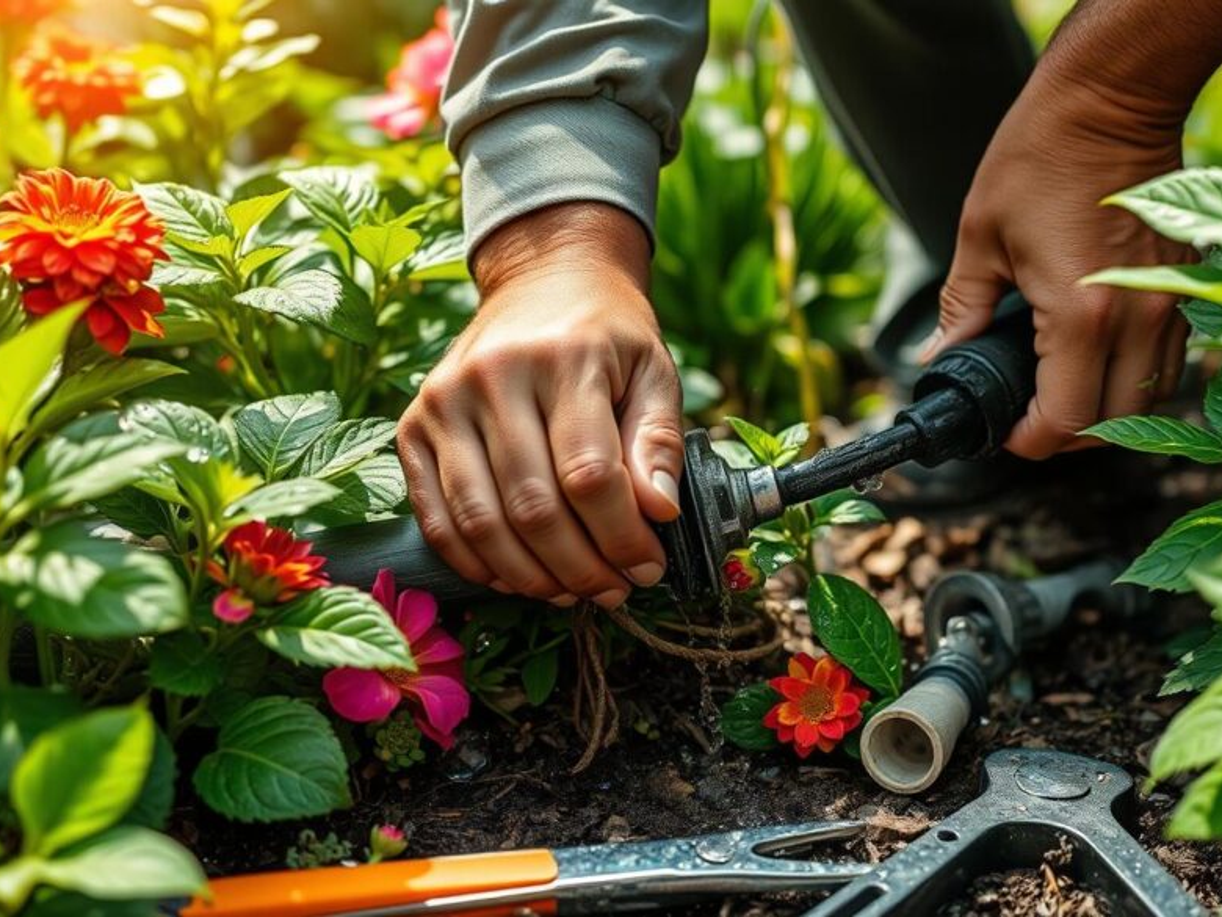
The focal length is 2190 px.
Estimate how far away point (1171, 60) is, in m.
0.97
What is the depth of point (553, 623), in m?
0.99
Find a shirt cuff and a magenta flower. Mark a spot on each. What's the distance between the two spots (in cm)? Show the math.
Shirt cuff: at (558, 162), depth ≈ 99.4 cm
Magenta flower: at (401, 684), depth ≈ 92.9 cm
Difference across the image ≈ 23.8 cm
Depth difference = 99.4 - 92.9 = 6.5 cm
Total distance = √(difference across the image² + depth difference²) = √(23.8² + 6.5²) = 24.7 cm
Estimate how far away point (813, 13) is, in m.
1.23
